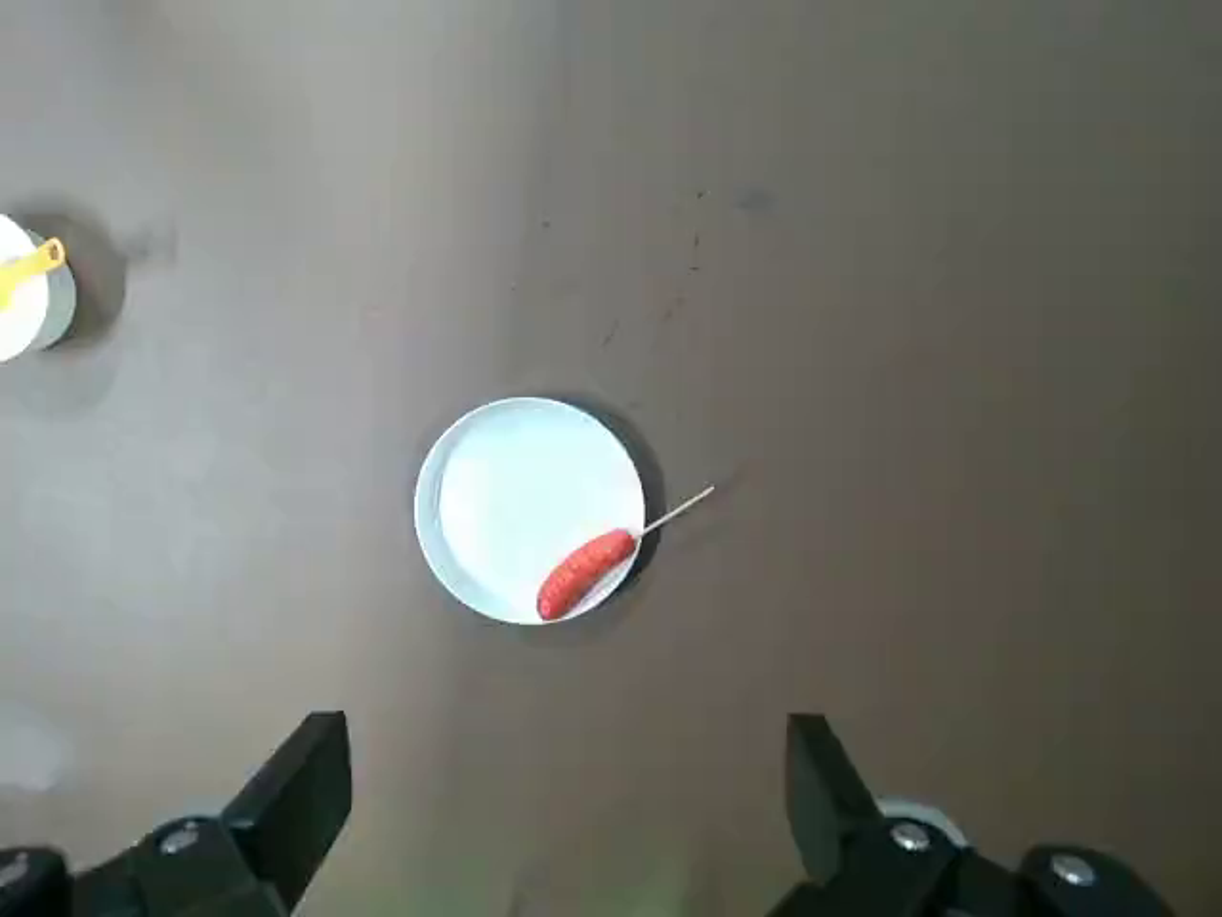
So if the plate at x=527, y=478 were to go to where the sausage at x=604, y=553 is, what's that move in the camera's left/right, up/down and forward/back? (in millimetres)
Right 61 mm, then down 58 mm, then back 18 mm.
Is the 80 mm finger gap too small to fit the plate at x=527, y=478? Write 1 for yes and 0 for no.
1
